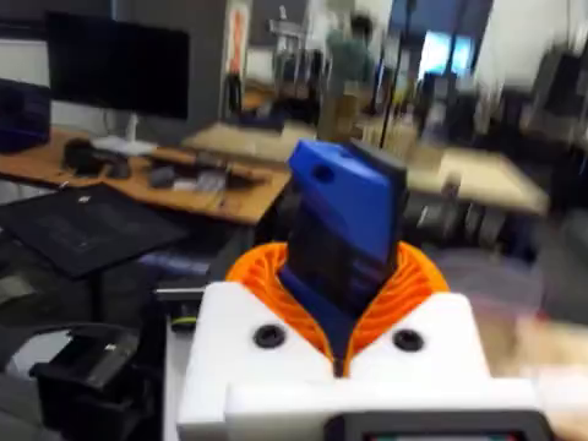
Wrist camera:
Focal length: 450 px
[request] Which one is deeper in the image, point (37,48) or point (205,88)?
[reply] point (205,88)
[request] What's the distance from my viewpoint to point (557,178)? [feet] Roughly is fine. Digits only.
[reply] 14
[request] Which one is more distant from the lens: point (486,239) or point (517,284)?
[reply] point (486,239)
[request] Does point (473,238) or point (284,75) sit farther from the camera?
[reply] point (284,75)
